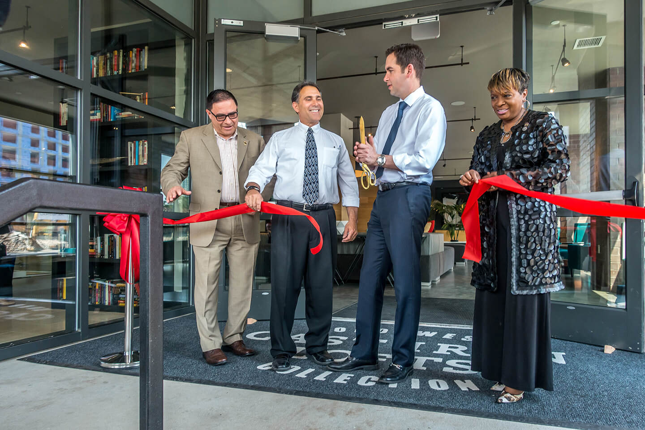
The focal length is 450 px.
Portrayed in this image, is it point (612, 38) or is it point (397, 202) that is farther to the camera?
point (612, 38)

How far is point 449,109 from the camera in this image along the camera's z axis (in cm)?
1213

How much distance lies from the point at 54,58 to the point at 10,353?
2.01 meters

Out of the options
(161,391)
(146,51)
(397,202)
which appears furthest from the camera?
(146,51)

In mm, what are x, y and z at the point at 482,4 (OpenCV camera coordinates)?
(1408, -1853, 3973)

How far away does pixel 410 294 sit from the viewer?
2.33 metres

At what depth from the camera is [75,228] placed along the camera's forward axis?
3.33m

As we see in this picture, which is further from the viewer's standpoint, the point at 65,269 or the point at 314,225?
the point at 65,269

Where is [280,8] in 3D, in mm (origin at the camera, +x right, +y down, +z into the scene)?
(-431, -2121, 4645)

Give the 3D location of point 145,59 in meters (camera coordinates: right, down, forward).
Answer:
(-1.67, -1.47, 4.27)

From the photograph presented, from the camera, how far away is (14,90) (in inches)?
115

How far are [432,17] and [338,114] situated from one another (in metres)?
7.64

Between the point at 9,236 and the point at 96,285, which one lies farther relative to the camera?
the point at 96,285

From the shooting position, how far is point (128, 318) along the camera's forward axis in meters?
2.82

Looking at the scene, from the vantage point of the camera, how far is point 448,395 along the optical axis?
2072 millimetres

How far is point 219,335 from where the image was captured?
274cm

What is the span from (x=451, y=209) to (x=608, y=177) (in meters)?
11.4

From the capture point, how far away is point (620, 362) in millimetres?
2750

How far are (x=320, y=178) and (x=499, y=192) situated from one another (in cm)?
105

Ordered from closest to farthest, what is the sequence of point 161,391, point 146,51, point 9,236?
point 161,391 → point 9,236 → point 146,51

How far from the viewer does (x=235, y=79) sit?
4441mm

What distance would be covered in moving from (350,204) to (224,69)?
7.32 feet

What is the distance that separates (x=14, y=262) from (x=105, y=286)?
80cm
